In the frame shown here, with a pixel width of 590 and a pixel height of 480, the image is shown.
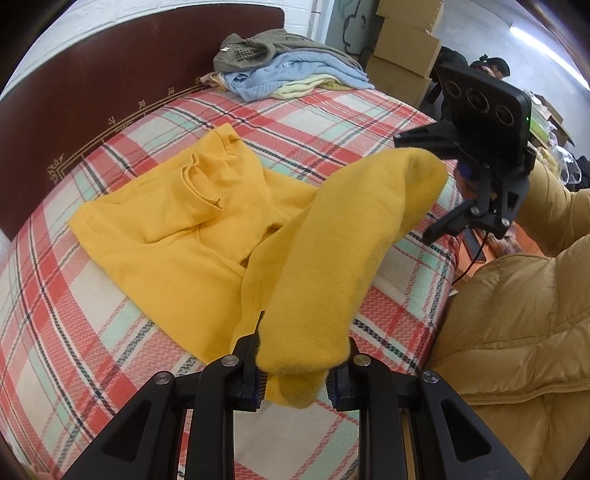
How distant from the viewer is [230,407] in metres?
0.066

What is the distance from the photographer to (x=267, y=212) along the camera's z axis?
208mm

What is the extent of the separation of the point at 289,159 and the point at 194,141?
0.150m

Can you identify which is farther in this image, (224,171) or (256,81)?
(256,81)

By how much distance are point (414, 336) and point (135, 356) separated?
0.249 metres

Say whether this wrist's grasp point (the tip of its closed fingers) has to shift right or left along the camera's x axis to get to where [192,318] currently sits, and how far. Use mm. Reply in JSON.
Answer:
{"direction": "left", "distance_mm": 80}

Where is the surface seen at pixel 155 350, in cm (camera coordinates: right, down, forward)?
(-11.5, 7.3, 14.9)

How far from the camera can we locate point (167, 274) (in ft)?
0.550

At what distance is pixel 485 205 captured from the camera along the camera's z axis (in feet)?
0.406

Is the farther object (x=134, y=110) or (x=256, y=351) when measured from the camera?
(x=134, y=110)

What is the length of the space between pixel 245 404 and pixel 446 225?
16.2 cm

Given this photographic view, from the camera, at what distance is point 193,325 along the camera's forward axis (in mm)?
157

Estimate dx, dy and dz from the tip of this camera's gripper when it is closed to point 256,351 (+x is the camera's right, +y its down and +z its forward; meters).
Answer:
(-0.016, 0.002, -0.044)

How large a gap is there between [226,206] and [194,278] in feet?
0.254

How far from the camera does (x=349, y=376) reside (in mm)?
74

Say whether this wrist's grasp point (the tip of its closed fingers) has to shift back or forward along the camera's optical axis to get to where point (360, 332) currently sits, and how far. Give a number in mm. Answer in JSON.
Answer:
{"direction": "forward", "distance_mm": 51}

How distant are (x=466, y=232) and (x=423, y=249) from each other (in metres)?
0.438

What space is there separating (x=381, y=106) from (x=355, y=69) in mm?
176

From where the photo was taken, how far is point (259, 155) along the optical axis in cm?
28.1

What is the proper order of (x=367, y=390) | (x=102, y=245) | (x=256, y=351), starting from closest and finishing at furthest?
(x=367, y=390) → (x=256, y=351) → (x=102, y=245)

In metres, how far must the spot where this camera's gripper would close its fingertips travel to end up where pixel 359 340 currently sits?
0.078

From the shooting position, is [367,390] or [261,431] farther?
[261,431]

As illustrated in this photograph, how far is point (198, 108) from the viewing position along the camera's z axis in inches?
13.06

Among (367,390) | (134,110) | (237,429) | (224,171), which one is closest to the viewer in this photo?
(367,390)

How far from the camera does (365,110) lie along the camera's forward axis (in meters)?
0.424

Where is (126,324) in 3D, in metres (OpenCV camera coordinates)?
(-0.150, 0.056, 0.155)

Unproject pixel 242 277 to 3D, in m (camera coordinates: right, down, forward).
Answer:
(-0.042, 0.013, 0.176)
